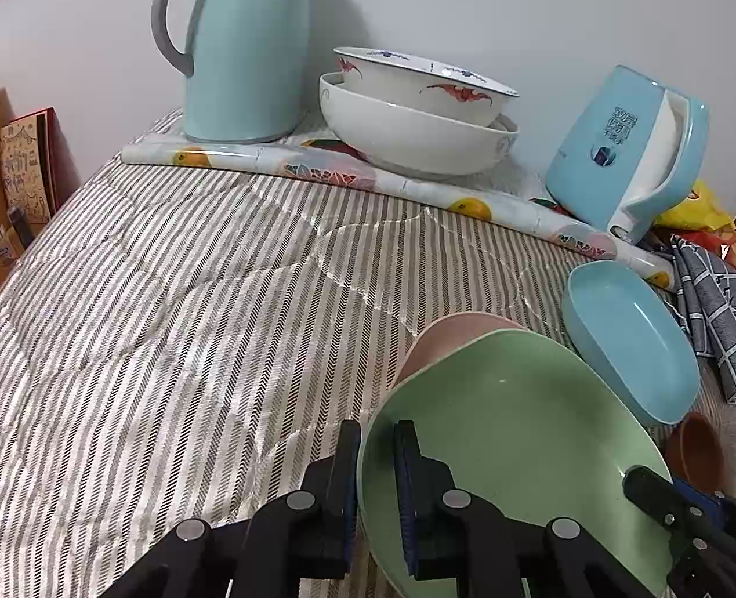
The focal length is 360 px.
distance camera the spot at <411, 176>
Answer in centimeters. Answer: 29.0
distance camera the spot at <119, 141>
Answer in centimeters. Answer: 43.0
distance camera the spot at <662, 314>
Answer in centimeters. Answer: 24.4
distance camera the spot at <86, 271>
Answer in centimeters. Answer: 19.0
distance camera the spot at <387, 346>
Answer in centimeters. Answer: 19.7
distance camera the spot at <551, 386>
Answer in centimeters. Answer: 15.9
